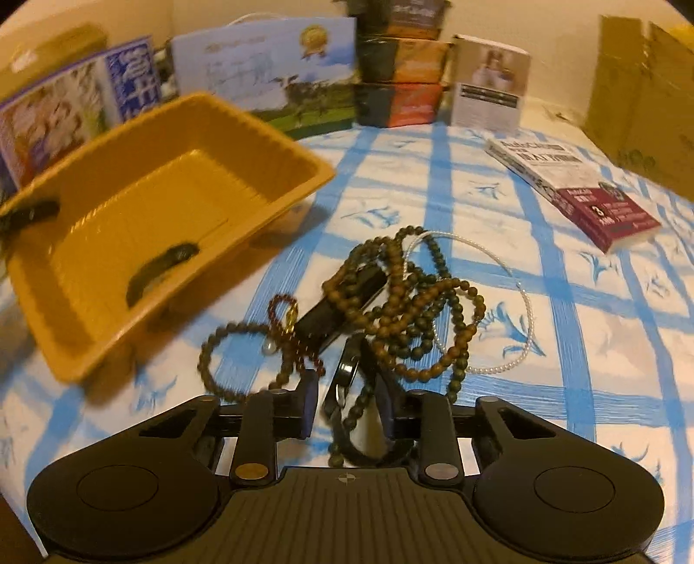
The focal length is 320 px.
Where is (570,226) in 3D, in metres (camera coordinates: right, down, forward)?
(0.260, -0.085, 0.304)

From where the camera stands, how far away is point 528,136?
1.738ft

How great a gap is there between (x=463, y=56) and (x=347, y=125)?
0.246 metres

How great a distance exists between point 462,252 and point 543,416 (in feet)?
0.511

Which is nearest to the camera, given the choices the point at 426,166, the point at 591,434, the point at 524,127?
the point at 591,434

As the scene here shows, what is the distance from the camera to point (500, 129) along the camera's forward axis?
0.494m

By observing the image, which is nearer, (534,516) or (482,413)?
(534,516)

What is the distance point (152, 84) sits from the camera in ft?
1.118

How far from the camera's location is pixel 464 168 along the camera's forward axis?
385 mm

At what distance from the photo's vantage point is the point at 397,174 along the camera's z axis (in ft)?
1.200

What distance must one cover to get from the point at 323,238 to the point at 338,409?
15.8cm

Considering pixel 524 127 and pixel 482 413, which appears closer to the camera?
pixel 482 413

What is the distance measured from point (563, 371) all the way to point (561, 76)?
3.829 ft

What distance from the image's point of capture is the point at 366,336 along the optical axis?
200 millimetres

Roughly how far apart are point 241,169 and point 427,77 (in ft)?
1.270

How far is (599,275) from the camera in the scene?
25.0cm

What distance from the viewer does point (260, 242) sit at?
10.87 inches

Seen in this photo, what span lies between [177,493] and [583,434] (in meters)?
0.218

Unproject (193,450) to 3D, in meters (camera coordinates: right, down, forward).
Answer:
(-0.034, 0.034, 0.061)

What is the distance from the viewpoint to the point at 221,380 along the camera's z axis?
187 mm

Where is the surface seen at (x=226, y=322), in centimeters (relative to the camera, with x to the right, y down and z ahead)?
(-8.4, 1.6, 21.7)

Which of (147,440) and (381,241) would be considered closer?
(147,440)

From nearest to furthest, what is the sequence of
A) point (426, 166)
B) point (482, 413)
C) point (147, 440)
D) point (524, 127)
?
point (147, 440), point (482, 413), point (426, 166), point (524, 127)
